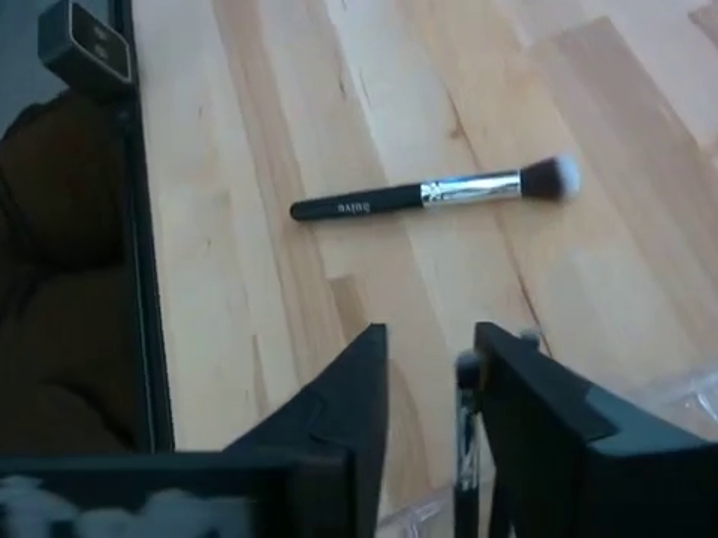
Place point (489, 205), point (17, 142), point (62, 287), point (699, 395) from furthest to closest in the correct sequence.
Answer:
1. point (17, 142)
2. point (62, 287)
3. point (489, 205)
4. point (699, 395)

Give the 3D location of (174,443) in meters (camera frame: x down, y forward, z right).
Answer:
(0.084, 0.242, -0.089)

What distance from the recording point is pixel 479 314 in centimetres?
21.1

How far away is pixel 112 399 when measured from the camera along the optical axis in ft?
1.614

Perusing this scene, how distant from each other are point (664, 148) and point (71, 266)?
616 mm

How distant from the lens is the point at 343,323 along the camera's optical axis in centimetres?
23.2

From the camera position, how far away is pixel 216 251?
0.273 metres

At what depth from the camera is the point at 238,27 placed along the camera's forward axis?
0.329 metres

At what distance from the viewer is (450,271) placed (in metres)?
0.222

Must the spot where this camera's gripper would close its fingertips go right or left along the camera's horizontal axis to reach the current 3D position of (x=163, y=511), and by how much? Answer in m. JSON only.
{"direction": "left", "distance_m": 0.032}

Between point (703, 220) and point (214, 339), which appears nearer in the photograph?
point (703, 220)

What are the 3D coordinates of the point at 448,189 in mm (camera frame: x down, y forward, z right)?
(-37, 226, 42)

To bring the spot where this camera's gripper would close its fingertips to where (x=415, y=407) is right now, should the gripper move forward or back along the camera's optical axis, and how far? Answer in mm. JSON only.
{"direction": "forward", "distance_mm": 100}

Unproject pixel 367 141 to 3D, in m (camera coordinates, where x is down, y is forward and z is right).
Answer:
(-0.069, 0.263, 0.005)

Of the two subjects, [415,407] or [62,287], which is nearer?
[415,407]

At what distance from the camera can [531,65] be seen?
0.243 m

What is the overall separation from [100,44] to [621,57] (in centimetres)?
30.7

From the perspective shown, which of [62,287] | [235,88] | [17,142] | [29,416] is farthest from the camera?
[17,142]

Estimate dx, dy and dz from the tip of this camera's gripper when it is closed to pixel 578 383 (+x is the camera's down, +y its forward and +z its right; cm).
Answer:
(0.0, -3.4, 1.6)

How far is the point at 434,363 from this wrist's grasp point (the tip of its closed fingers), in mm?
107

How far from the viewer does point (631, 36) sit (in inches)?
9.00

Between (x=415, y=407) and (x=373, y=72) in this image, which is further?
(x=373, y=72)

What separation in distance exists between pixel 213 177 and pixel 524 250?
183mm

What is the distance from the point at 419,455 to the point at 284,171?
165 mm

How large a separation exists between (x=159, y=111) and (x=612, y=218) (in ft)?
0.926

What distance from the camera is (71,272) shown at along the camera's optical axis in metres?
0.581

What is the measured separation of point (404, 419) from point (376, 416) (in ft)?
0.455
